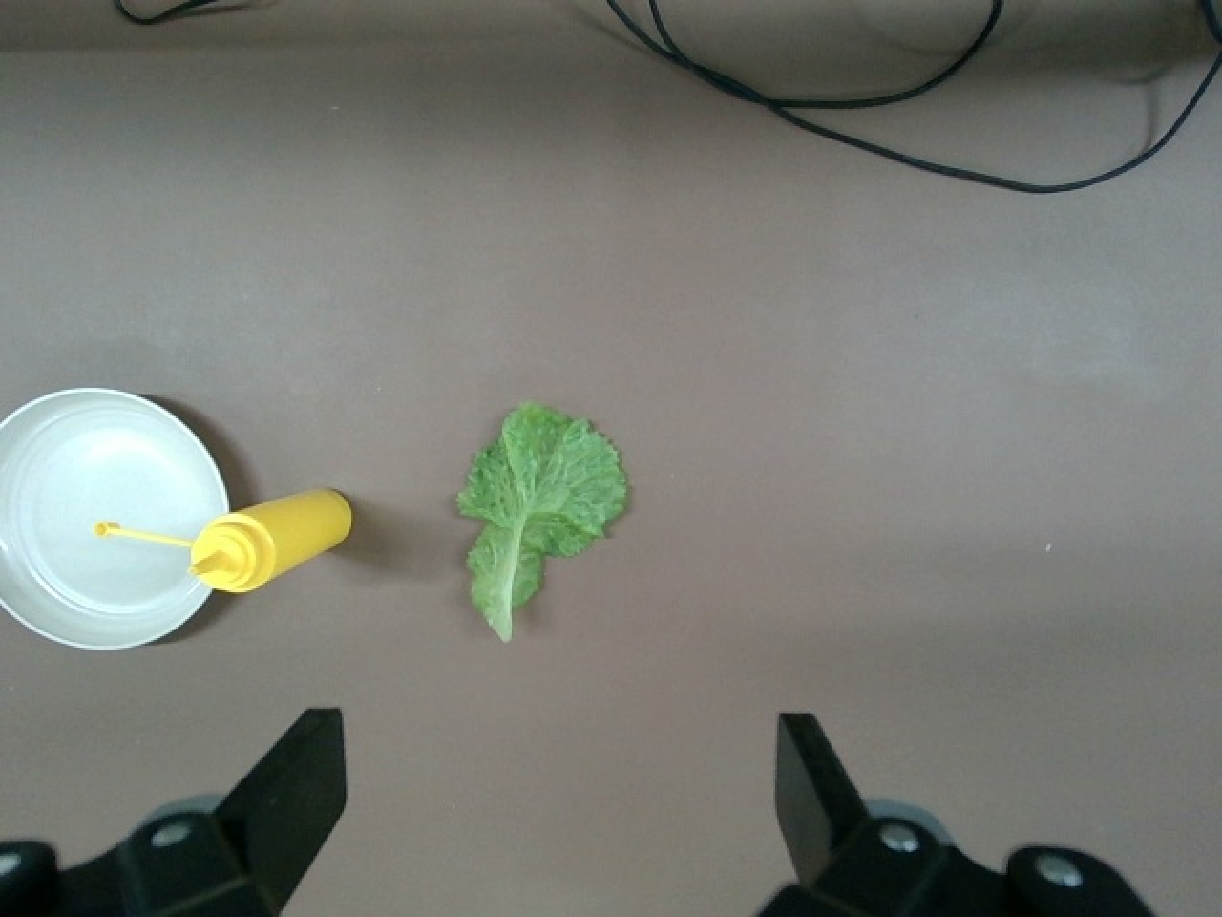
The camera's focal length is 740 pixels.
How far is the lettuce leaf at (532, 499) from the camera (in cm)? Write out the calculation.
Real size ~ 14.2 cm
Edges: (469, 570), (595, 431)
Apparent size = sqrt((595 - 469)**2 + (570 - 431)**2) = 188 px
Depth = focal length * real size / apparent size = 740 * 14.2 / 188 = 55.9 cm
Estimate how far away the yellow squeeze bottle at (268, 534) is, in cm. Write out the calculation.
Real size ~ 4.3 cm
Edges: (254, 506), (285, 569)
Apparent size = sqrt((285 - 254)**2 + (569 - 506)**2) = 70 px
Depth = focal length * real size / apparent size = 740 * 4.3 / 70 = 45.5 cm
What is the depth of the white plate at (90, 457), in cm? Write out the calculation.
Real size ~ 19.5 cm
Edges: (114, 392), (114, 648)
Apparent size = 648 - 392 = 256 px
Depth = focal length * real size / apparent size = 740 * 19.5 / 256 = 56.4 cm
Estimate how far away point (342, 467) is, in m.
0.572
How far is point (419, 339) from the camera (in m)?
0.565
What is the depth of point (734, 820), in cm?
58.8
